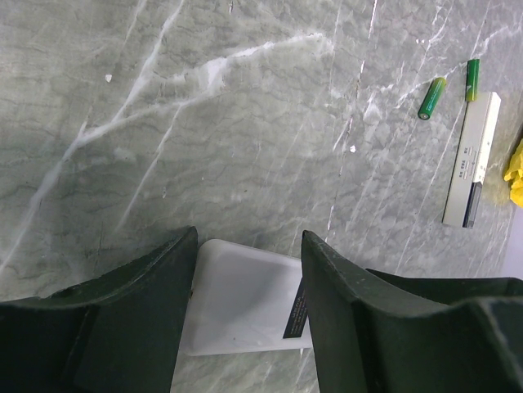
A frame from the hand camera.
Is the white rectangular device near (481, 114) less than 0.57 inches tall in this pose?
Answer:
no
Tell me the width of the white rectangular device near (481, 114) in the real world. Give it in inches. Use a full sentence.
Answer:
Edge to edge, the white rectangular device near (481, 114) spans 1.2 inches.
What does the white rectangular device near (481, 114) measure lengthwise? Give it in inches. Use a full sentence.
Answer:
In the real world, the longest dimension of the white rectangular device near (481, 114) is about 5.9 inches.
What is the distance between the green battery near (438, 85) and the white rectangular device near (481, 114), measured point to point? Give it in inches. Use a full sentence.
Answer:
The distance separating the green battery near (438, 85) and the white rectangular device near (481, 114) is roughly 4.0 inches.
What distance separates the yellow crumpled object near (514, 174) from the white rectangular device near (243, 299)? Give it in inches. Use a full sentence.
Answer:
The yellow crumpled object near (514, 174) and the white rectangular device near (243, 299) sit about 22.4 inches from each other.
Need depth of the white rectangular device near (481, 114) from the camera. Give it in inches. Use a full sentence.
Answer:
The depth at the white rectangular device near (481, 114) is 13.6 inches.
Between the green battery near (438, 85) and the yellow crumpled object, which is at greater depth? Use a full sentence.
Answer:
Comparing the yellow crumpled object and the green battery near (438, 85), the more distant object is the yellow crumpled object.
